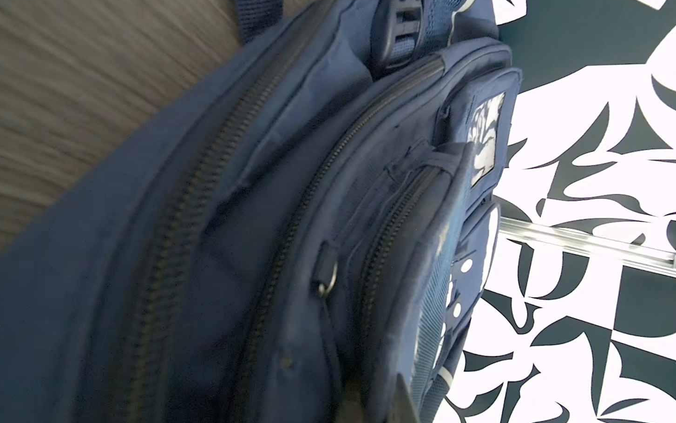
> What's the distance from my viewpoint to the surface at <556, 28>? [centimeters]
27.6 cm
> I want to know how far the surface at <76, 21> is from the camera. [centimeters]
8.3 cm
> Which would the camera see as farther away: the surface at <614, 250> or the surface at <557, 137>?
the surface at <614, 250>
